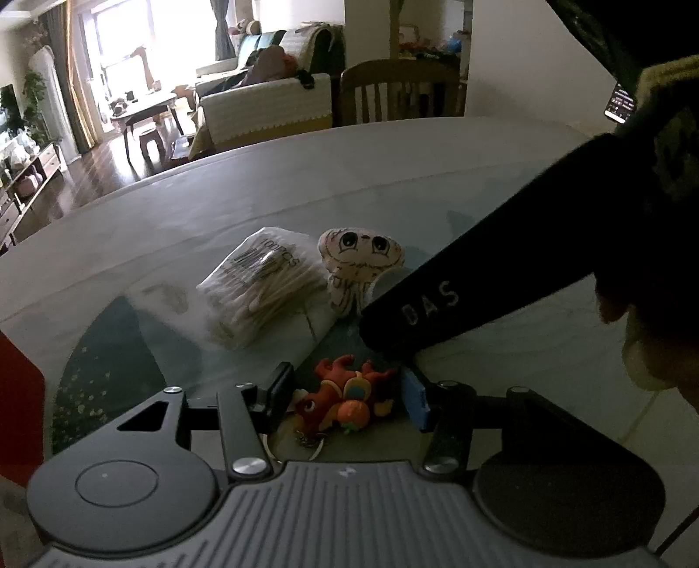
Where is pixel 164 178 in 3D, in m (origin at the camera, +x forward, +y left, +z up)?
(0.352, 0.230, 0.146)

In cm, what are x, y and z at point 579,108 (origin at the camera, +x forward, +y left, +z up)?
(57.5, -59.4, 46.9)

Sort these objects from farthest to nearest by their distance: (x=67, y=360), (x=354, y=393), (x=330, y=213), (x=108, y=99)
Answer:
(x=108, y=99) → (x=330, y=213) → (x=67, y=360) → (x=354, y=393)

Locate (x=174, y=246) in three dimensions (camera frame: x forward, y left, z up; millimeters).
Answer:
(253, 147, 40)

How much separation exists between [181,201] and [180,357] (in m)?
0.200

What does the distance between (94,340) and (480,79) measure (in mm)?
1158

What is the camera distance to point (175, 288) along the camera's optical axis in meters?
0.218

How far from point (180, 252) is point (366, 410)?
19.9cm

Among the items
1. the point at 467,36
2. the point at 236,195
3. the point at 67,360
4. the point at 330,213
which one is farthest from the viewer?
the point at 467,36

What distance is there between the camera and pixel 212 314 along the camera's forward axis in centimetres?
20.1

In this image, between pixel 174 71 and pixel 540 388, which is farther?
pixel 174 71

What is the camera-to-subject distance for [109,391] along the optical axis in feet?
0.524

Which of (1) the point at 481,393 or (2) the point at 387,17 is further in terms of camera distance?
(2) the point at 387,17

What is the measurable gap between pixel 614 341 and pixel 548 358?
6.6cm

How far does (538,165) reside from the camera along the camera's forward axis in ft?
1.145

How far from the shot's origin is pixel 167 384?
0.165 m

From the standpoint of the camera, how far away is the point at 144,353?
18.0cm

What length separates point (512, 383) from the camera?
16.0 cm

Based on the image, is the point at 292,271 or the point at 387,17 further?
the point at 387,17

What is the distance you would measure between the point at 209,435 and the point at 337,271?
0.115 m

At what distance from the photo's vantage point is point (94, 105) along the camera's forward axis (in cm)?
277.3

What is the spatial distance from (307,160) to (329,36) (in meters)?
1.651

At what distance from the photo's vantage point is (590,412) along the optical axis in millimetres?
140
